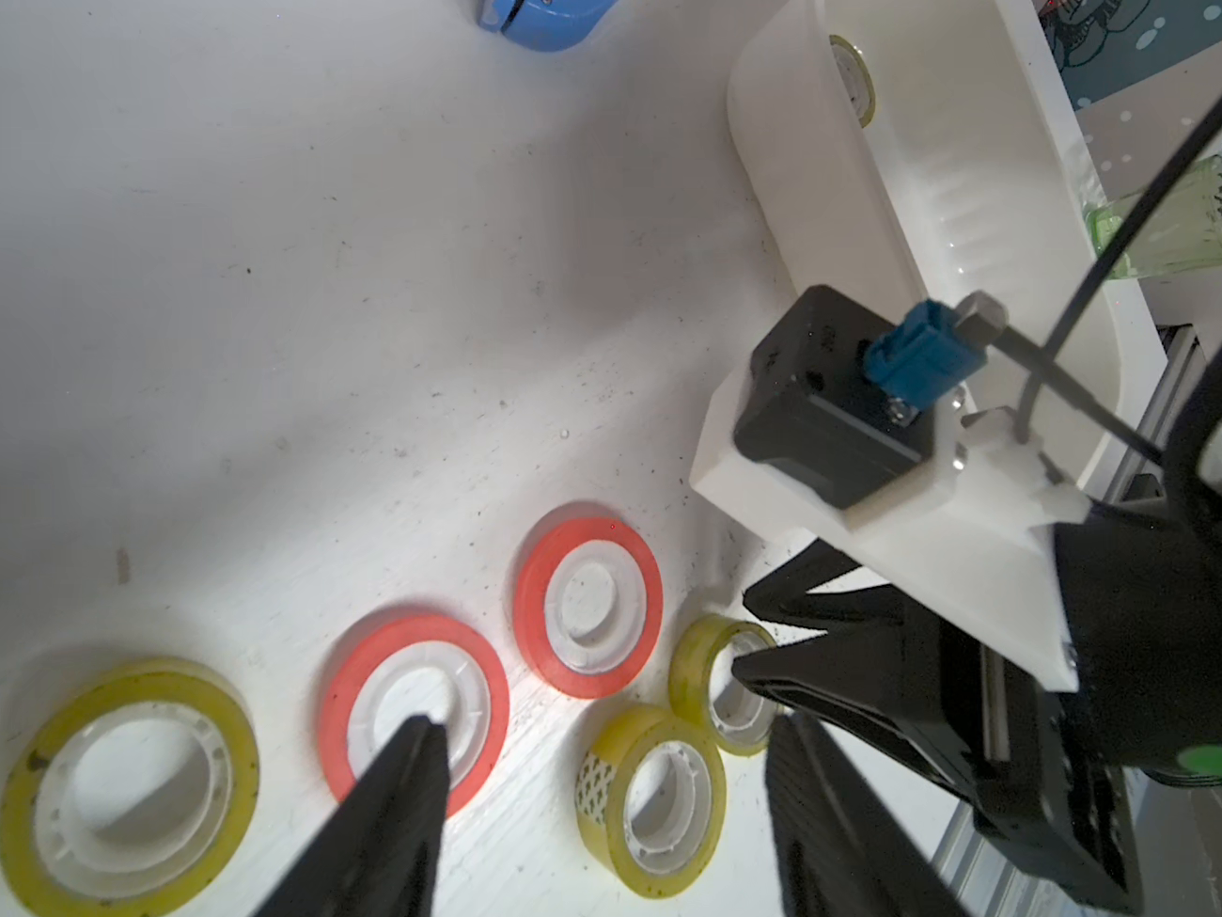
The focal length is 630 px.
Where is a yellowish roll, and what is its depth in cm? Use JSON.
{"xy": [93, 878], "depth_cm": 13.2}
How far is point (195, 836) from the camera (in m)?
0.14
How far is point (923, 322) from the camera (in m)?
0.11
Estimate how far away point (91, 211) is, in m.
0.16
